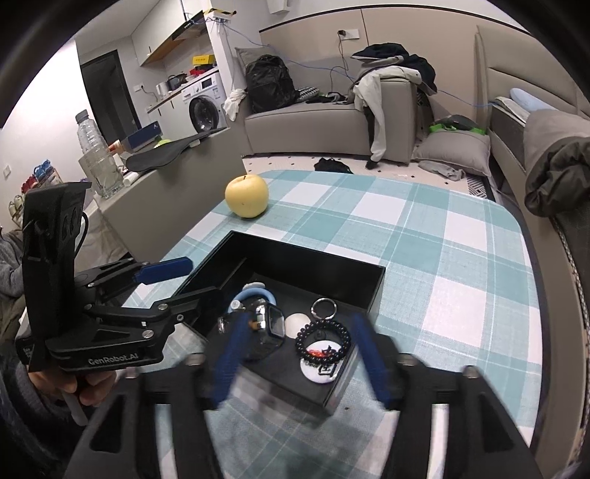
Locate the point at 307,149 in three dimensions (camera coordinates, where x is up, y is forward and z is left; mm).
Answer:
(602, 1445, -78)

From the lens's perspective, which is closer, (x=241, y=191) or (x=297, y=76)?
(x=241, y=191)

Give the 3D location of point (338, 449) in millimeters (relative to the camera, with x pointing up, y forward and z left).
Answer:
(-172, 126, -34)

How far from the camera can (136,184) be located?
1.179 feet

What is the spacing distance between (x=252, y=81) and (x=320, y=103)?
516 mm

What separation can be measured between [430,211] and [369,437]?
0.327m

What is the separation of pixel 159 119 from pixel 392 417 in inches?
135.56

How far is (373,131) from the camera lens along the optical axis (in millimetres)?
1094

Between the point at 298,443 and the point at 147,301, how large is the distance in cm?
30.1

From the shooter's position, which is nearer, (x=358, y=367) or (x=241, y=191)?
(x=358, y=367)

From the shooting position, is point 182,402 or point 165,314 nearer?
point 182,402

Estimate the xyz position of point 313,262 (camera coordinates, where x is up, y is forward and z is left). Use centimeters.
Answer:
(-2.2, 21.4, -1.8)

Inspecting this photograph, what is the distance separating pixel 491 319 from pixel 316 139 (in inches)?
54.38

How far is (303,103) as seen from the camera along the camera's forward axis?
4.623 feet

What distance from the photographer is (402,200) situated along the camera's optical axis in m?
0.358

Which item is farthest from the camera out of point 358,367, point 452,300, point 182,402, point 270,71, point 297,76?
point 297,76

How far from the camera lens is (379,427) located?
133 mm

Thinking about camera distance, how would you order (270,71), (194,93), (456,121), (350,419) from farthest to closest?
(194,93), (270,71), (456,121), (350,419)

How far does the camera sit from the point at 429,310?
204 mm

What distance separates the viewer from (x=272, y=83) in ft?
4.323

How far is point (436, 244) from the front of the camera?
269mm

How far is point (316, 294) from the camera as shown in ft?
0.822

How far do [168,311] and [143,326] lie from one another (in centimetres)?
2.0
